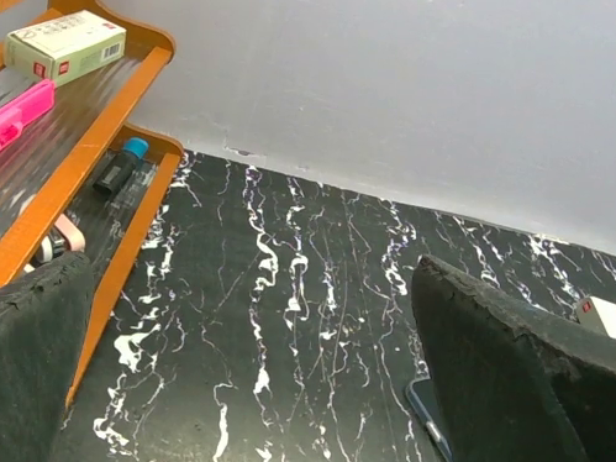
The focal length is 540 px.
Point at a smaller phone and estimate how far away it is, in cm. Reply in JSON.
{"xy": [420, 392], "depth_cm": 53.3}
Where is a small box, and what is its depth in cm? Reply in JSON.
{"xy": [56, 50], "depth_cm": 46.5}
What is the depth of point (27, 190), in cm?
38.1
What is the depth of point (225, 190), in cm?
70.7
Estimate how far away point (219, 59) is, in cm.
70.8
